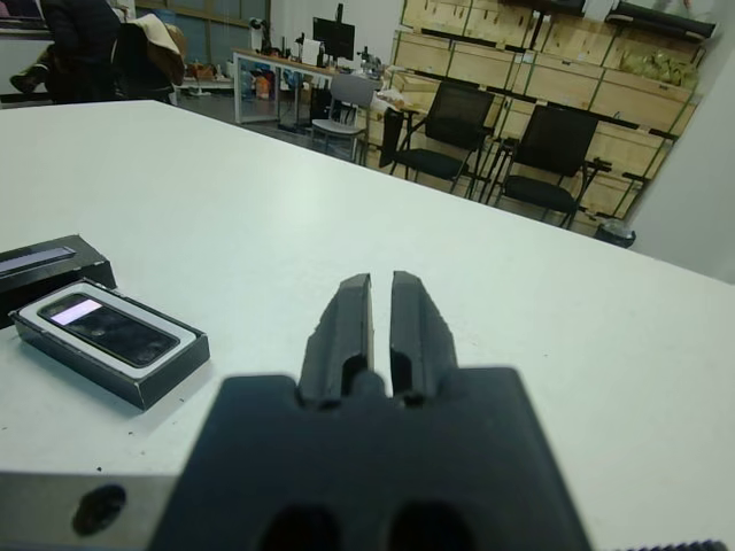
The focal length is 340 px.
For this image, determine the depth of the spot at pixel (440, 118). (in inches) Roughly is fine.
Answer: 97 in
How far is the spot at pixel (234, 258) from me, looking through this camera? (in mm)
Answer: 326 mm
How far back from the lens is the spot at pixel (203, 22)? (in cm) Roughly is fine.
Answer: 361 cm
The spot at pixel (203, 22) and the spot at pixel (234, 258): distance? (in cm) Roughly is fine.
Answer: 473 cm
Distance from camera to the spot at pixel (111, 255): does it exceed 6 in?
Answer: yes
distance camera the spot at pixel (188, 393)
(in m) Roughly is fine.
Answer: 0.20 m
